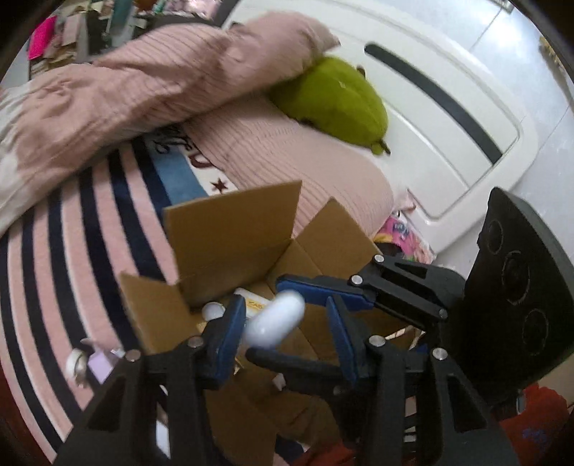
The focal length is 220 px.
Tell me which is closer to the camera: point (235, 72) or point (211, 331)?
point (211, 331)

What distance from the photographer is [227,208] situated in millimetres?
164

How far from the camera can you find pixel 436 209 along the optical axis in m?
0.528

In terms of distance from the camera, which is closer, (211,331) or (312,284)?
(211,331)

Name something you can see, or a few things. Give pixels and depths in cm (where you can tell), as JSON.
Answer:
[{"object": "open cardboard box", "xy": [230, 233], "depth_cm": 18.1}, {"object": "green plush", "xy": [337, 97], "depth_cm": 43.4}, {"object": "pink duvet", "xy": [144, 82], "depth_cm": 22.9}, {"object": "white headboard", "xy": [448, 118], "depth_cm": 41.5}, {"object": "white tape roll", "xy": [76, 366]}, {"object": "small lilac box", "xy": [100, 364]}]

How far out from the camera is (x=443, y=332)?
9.2 cm

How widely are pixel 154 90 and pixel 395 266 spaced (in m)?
0.399

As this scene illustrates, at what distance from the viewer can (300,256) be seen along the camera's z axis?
9.76 inches

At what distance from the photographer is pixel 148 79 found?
0.759 feet

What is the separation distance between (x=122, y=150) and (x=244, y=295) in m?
0.394

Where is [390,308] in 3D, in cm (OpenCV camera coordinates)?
(6.3, 4.0, 11.9)

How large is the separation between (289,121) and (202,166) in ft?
0.842

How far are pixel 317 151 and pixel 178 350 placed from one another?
0.451m

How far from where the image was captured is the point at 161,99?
26.0 cm

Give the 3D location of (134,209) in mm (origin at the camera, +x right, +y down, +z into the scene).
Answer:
(-244, -53, 290)

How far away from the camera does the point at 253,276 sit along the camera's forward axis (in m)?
0.278

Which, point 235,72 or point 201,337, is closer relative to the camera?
point 201,337

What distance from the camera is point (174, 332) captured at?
0.117 meters
